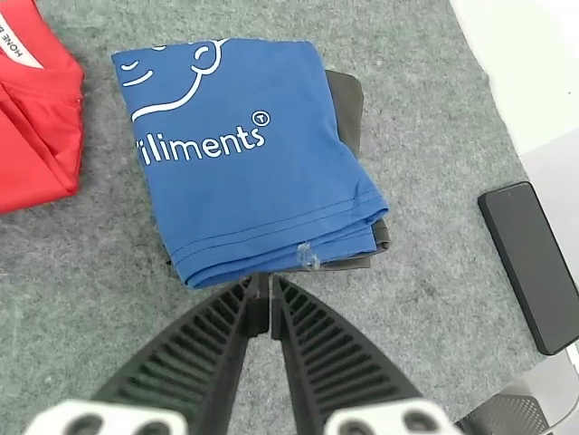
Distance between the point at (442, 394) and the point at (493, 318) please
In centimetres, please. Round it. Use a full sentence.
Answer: The Euclidean distance from the point at (442, 394) to the point at (493, 318) measures 9 centimetres.
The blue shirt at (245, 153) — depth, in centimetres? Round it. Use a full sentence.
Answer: The blue shirt at (245, 153) appears at a camera distance of 28 centimetres.
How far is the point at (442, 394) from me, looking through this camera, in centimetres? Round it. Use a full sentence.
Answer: Along the camera's viewing axis, the point at (442, 394) is 33 centimetres out.
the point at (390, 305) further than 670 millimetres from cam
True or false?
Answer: False
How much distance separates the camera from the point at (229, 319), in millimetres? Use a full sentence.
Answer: The range from the camera to the point at (229, 319) is 116 millimetres.
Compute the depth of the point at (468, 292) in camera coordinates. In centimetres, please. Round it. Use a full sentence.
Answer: From the viewpoint of this photo, the point at (468, 292) is 37 centimetres away.
